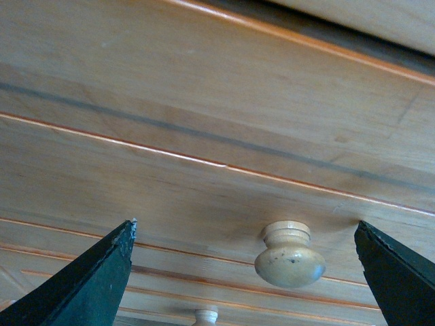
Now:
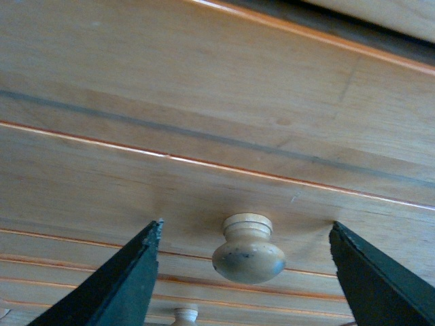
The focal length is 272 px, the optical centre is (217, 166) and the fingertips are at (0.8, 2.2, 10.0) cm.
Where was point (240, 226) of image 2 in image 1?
[282, 233]
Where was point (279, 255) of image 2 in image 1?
[321, 261]
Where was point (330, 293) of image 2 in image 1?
[352, 300]
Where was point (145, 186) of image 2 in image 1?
[198, 192]
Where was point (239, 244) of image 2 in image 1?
[284, 250]
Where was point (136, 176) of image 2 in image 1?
[192, 183]
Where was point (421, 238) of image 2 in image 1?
out of view
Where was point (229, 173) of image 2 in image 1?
[280, 183]
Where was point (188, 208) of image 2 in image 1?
[233, 214]
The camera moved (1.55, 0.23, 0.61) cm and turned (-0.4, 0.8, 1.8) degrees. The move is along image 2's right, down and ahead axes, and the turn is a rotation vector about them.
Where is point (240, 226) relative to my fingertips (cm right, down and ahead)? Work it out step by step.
Match in image 1: (282, 233)
Lens distortion: small
Without the rotation = (282, 233) rotated by (0.4, -0.8, -1.8) degrees = (280, 229)
Disparity in x = 280 − 240 = 40 px
Pixels from centre = 280 − 217 = 63 px
Depth = (focal length × move right − pixels from centre × move ahead) ÷ disparity = (272 × 1.55 − 63 × 0.61) ÷ 40 = (421.6 − 38.43) ÷ 40 = 383.17 ÷ 40 = 9.6 cm
Right of the camera = (x − centre x) × depth ÷ focal length = (240 − 217) × 9.6 ÷ 272 = 0.8 cm
Down from the camera = (y − centre y) × depth ÷ focal length = (226 − 166) × 9.6 ÷ 272 = 2.1 cm
From the fingertips = (right, down, depth) − fingertips = (0.8, 2.1, 9.6) − (0.8, 2.2, 10.0) = (0.0, -0.1, -0.4) cm
Is that point where the fingertips would close? yes
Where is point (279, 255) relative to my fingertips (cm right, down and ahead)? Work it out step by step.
Match in image 1: (321, 261)
Lens distortion: small
Without the rotation = (321, 261) rotated by (0.4, -0.8, -1.8) degrees = (319, 255)
Disparity in x = 319 − 279 = 40 px
Pixels from centre = 319 − 217 = 102 px
Depth = (focal length × move right − pixels from centre × move ahead) ÷ disparity = (272 × 1.55 − 102 × 0.61) ÷ 40 = (421.6 − 62.22) ÷ 40 = 359.38 ÷ 40 = 9.0 cm
Right of the camera = (x − centre x) × depth ÷ focal length = (279 − 217) × 9.0 ÷ 272 = 2.1 cm
Down from the camera = (y − centre y) × depth ÷ focal length = (255 − 166) × 9.0 ÷ 272 = 2.9 cm
From the fingertips = (right, down, depth) − fingertips = (2.1, 2.9, 9.0) − (0.8, 2.2, 10.0) = (1.3, 0.7, -1.0) cm
Is that point where the fingertips would close? yes
